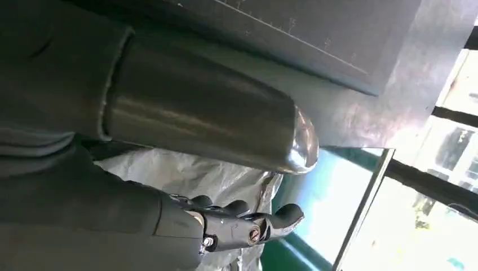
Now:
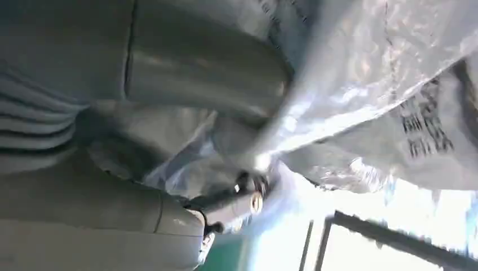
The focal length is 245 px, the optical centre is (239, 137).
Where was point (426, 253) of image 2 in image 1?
out of view
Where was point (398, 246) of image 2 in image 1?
[456, 205]
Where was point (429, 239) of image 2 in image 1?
out of view
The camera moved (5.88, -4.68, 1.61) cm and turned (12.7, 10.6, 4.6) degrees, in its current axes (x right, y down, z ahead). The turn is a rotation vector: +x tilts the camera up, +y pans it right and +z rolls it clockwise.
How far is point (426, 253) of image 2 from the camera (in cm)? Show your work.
Same point in image 1: out of view, so can't triangulate
Estimated depth ≈ 157.7 cm
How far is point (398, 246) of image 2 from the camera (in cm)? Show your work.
Same point in image 1: (456, 205)
Lens distortion: small
With the camera's turn undone = (456, 205) rotated by (-12.7, -10.6, -4.6) degrees = (404, 239)
Parallax in y = 239 - 246 = -7 px, too small to triangulate
Estimated depth ≈ 166.2 cm
